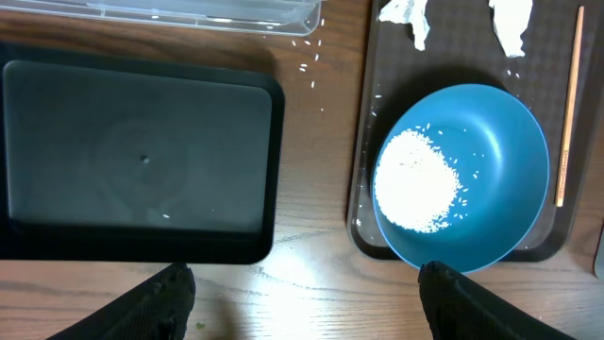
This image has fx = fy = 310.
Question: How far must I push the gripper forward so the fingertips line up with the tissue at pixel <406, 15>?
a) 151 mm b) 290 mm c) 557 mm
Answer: b

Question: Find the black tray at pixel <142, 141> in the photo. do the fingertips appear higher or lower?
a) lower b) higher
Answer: a

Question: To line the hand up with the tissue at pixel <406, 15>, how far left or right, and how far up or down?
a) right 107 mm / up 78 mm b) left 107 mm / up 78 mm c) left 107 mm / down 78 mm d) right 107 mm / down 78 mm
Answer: a

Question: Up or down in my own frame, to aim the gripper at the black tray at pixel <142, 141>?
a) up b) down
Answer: b

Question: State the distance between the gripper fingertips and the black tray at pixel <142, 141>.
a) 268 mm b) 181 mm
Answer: a

